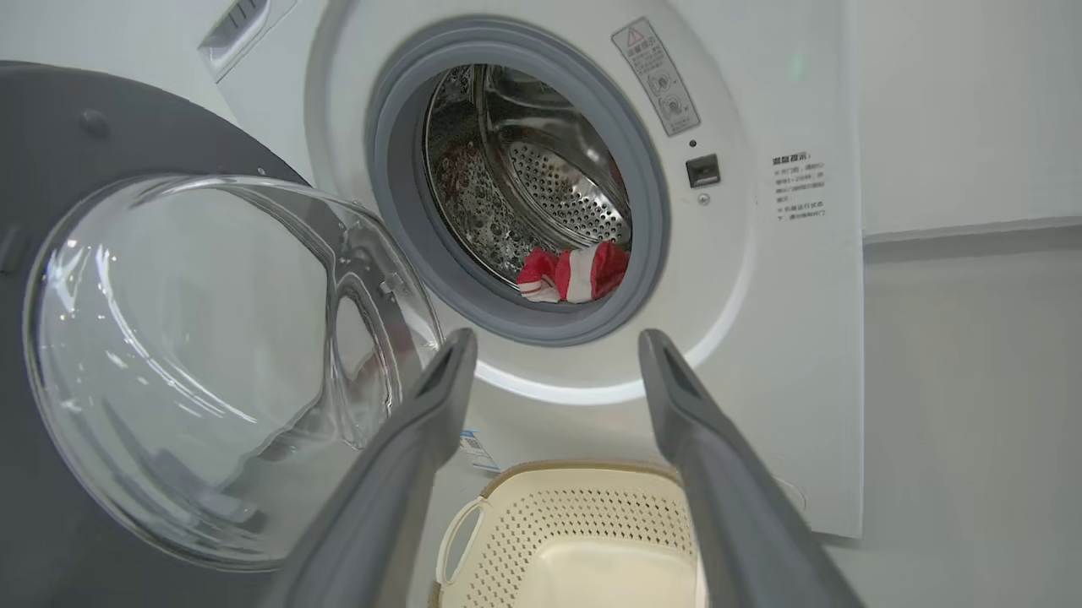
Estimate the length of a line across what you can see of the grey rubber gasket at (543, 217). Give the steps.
Actual size: about 30.9 cm
Edge pixels: (421, 31), (616, 328)
Apparent size = sqrt((616 - 421)^2 + (328 - 31)^2) = 355 px
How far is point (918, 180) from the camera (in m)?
0.705
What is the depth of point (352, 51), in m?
0.361
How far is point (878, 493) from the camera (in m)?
0.485
